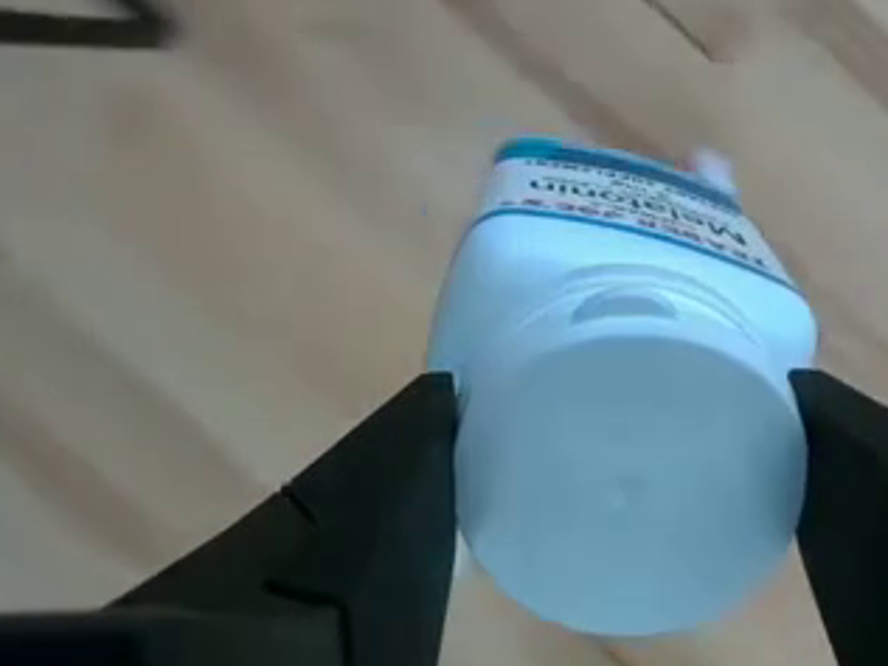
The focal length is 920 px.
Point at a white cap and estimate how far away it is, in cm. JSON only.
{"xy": [633, 436], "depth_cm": 9.2}
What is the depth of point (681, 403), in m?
0.09
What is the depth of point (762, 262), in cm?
12.2
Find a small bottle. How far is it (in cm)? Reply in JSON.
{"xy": [628, 330], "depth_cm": 9.0}
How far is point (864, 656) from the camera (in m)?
0.09
